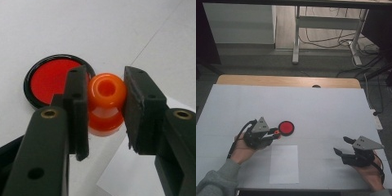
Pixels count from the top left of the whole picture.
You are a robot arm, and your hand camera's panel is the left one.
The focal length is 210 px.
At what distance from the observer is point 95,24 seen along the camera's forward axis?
26.0 cm

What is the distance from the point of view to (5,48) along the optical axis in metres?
0.234

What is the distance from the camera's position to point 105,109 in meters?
0.103

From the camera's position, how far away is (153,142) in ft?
0.291

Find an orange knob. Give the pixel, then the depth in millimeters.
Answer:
(106, 100), 101 millimeters

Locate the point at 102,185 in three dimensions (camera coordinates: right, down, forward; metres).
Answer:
(0.003, 0.066, 0.154)

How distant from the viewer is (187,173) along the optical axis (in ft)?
0.199

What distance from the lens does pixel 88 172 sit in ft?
0.520

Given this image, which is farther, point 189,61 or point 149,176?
point 189,61

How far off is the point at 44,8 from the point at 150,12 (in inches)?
5.52

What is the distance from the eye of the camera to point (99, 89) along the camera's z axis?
10.4 centimetres

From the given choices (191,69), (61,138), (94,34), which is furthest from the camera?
(94,34)

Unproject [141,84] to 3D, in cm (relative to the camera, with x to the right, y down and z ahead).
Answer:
(1.9, -0.6, 9.4)

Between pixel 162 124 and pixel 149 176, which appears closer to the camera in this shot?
pixel 162 124

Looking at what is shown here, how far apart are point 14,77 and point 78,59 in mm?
70

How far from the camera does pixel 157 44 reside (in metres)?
0.240

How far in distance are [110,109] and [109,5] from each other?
222 mm

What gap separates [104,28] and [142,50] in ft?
0.185
